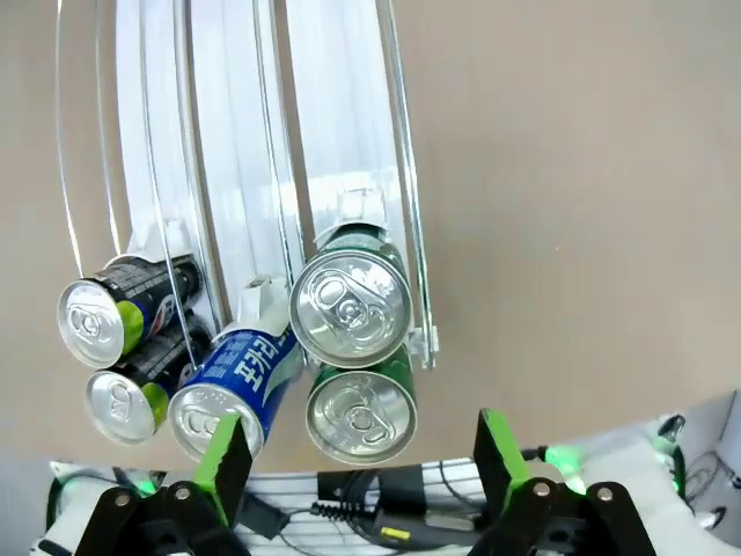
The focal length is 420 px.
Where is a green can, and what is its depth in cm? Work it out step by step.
Location: (361, 410)
Opposite edges: (307, 424), (413, 399)
Span in the image = sqrt((413 - 307)**2 + (424 - 399)**2) = 109 px
Physical span ~ 5.0 cm
Distance from the camera = focal length * physical span / span in the image = 420 * 5.0 / 109 = 19.3 cm
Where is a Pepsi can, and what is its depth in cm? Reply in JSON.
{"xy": [246, 375], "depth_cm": 20.2}
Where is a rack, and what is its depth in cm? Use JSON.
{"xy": [210, 147], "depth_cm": 28.5}
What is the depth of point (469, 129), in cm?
28.3
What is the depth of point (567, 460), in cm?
51.8
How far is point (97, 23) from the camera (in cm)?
25.9
